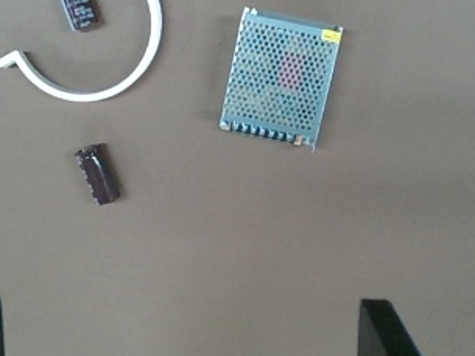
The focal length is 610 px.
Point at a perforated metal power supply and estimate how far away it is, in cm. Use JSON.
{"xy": [284, 55], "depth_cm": 59.8}
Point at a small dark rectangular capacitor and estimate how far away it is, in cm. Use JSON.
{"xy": [94, 160], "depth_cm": 63.8}
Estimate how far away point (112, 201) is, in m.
0.661
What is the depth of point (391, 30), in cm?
62.6
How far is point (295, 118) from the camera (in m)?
0.611
